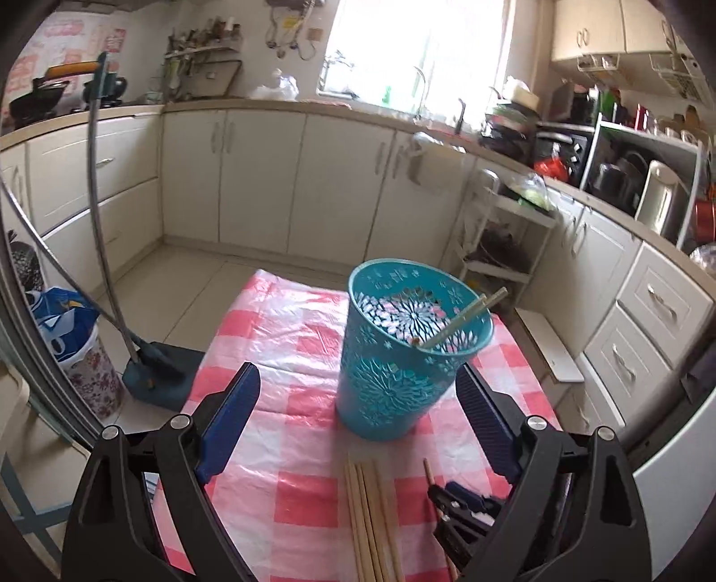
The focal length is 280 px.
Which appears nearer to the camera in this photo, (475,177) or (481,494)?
(481,494)

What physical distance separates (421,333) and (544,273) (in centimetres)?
102.6

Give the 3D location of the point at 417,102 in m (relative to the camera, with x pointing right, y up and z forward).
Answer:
(0.373, 1.143, 1.361)

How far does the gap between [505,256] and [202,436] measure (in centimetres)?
124.6

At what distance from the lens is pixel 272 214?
1185mm

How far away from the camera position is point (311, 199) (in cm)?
114.8

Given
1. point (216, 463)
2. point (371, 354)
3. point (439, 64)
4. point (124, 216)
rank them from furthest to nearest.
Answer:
1. point (439, 64)
2. point (124, 216)
3. point (371, 354)
4. point (216, 463)

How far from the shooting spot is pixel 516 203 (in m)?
0.863

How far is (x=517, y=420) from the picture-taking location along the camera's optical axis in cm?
7.3

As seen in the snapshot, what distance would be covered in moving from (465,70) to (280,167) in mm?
1339

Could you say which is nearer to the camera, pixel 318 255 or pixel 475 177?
pixel 475 177

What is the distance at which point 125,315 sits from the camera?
2.639ft

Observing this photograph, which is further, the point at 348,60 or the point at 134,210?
the point at 348,60

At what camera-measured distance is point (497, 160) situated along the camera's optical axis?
101.1 cm

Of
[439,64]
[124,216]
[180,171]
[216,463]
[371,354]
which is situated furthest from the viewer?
[439,64]

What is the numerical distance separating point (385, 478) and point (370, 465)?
2.1 cm

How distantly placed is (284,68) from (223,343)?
1.662 m

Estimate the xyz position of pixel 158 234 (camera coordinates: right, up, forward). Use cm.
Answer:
(-106.2, 30.3, 118.3)

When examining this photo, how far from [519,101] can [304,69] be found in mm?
1243

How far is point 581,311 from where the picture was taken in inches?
29.36

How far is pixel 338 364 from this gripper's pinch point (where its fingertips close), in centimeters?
22.8

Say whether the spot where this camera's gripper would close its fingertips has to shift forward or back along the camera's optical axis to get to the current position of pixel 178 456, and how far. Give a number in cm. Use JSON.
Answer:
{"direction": "back", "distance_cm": 7.7}

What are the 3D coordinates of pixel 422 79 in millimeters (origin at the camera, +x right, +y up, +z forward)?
(401, 1283, 1278)

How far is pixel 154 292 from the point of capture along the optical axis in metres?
0.957

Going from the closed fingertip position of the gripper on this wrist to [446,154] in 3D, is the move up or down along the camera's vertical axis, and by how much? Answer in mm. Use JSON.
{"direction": "up", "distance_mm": 542}

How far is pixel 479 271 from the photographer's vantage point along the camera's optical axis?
1.037 metres

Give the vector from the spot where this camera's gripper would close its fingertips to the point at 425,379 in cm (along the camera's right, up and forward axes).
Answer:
(5.1, -3.1, 6.1)
